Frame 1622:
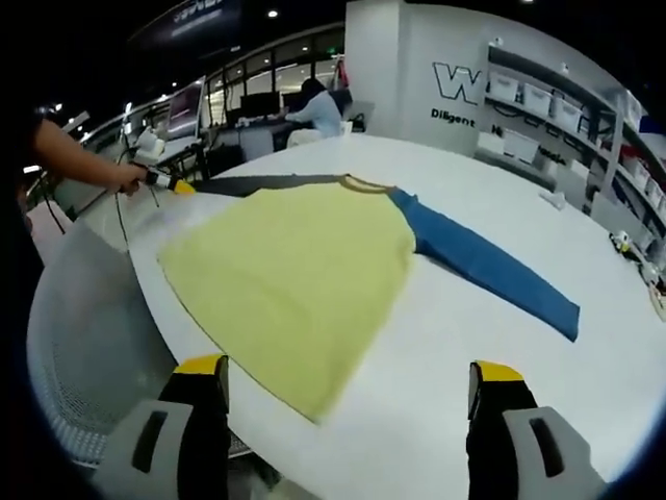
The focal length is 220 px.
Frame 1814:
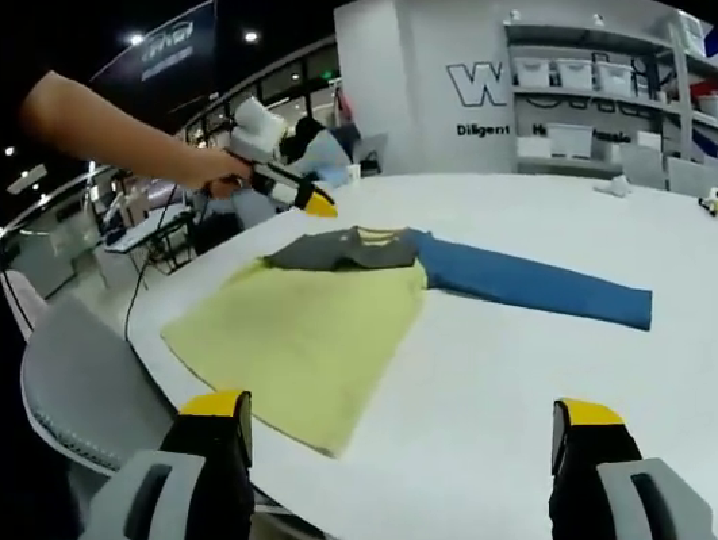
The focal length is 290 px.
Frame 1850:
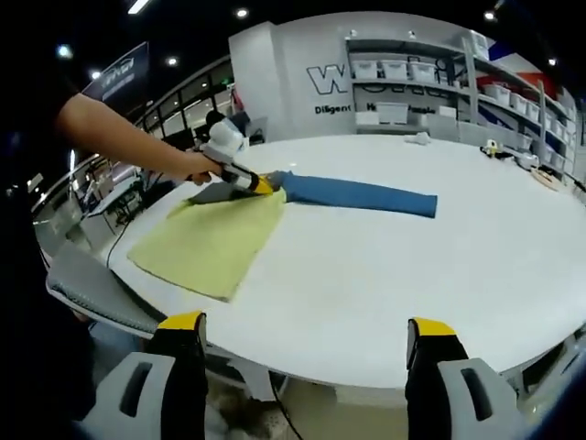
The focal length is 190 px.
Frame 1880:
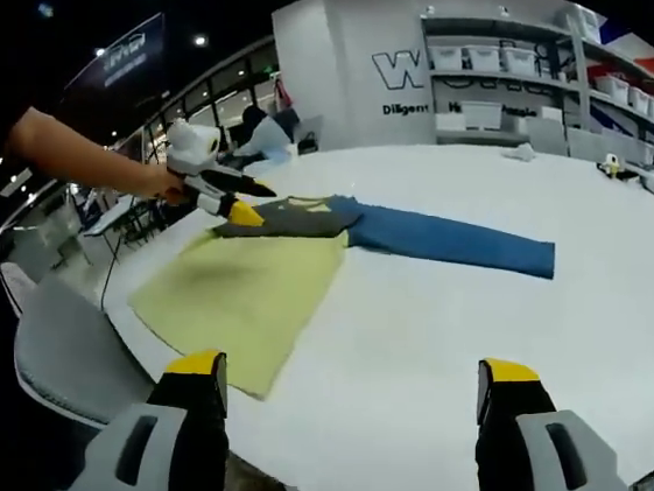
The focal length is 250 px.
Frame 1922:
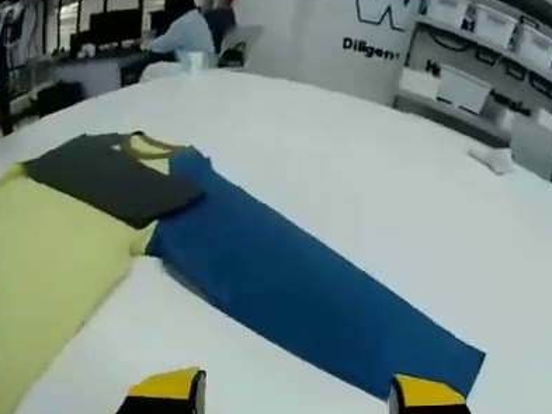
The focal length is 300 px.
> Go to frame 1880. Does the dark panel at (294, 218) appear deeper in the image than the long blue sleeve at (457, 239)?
Yep.
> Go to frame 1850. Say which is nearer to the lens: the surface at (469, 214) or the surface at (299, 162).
surface at (469, 214)
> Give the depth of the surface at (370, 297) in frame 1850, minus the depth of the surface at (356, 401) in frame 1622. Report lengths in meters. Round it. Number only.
0.03
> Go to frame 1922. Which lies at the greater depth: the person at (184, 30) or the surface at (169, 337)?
person at (184, 30)
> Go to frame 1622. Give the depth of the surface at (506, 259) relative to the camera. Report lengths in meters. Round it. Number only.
0.29
